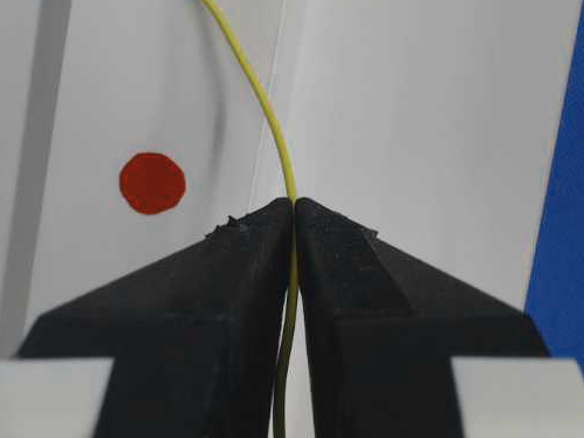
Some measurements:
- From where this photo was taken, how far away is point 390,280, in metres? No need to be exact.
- 0.10 metres
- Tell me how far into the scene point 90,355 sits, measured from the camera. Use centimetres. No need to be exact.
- 7 centimetres
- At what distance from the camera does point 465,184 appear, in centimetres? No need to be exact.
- 21 centimetres
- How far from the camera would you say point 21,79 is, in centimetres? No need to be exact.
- 19 centimetres
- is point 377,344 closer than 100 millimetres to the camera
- yep
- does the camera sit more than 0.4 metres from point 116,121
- nope
